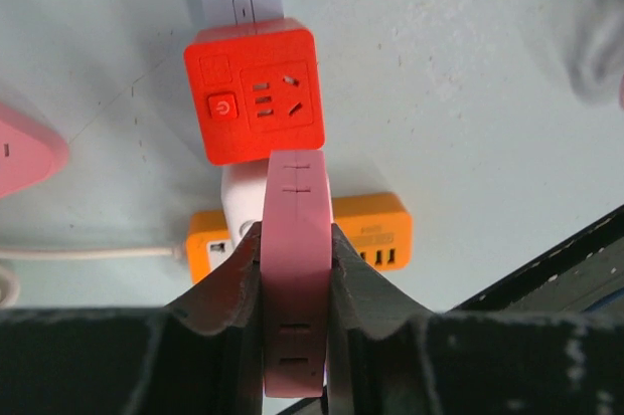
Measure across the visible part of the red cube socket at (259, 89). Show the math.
True size ≈ 5.9 cm
Endpoints: (193, 100), (318, 81)
Size in pixels = √((318 - 193)² + (100 - 81)²) = 126 px
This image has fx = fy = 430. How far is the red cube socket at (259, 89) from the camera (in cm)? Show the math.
Depth = focal length × true size / size in pixels = 430 × 5.9 / 126 = 20.1 cm
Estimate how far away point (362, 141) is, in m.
0.312
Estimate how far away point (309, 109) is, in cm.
20.8
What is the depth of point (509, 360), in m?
0.031
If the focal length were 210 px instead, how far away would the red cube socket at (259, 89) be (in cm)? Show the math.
Depth = focal length × true size / size in pixels = 210 × 5.9 / 126 = 9.8 cm
